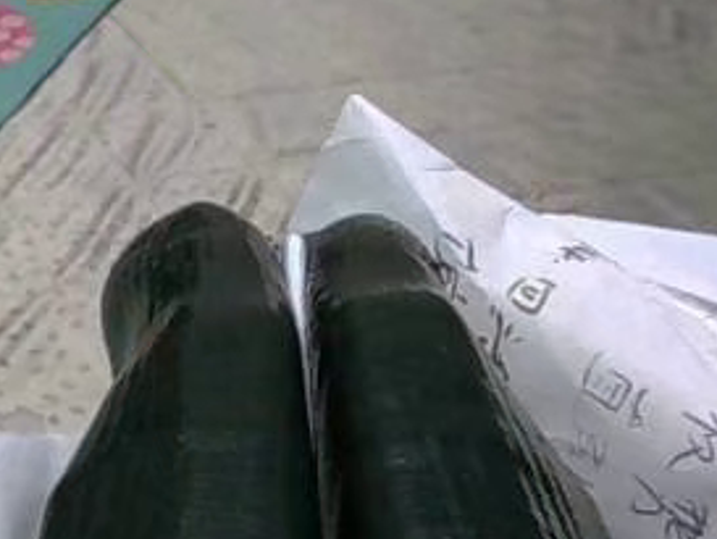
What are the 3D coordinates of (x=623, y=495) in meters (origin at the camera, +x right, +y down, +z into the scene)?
(0.020, 0.018, 0.091)

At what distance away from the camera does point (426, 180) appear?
104mm

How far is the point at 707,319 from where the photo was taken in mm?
92

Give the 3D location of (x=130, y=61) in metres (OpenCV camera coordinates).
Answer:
(-0.187, -0.168, 0.856)

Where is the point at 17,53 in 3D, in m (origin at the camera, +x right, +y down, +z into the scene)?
(-0.274, -0.172, 0.830)

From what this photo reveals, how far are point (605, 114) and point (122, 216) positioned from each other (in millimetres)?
455

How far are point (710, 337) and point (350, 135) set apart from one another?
40 millimetres

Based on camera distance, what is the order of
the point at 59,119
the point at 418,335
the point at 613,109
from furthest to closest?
the point at 613,109
the point at 59,119
the point at 418,335

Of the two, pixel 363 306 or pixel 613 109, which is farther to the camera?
pixel 613 109

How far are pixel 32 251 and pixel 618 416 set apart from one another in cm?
60.1

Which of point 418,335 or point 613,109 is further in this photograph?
point 613,109

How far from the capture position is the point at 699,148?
0.942 metres

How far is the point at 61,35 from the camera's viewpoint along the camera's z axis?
0.868 metres

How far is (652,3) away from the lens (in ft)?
3.883

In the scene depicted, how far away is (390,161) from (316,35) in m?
0.879

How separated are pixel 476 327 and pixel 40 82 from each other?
765 mm

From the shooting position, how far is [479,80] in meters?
0.953

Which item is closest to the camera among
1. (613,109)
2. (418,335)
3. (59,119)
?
(418,335)

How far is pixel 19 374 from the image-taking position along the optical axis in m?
0.568

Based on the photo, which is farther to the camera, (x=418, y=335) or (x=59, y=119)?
(x=59, y=119)

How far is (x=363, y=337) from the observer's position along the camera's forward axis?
7.4 centimetres

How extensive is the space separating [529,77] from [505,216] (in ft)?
2.958

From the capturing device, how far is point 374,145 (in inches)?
4.18
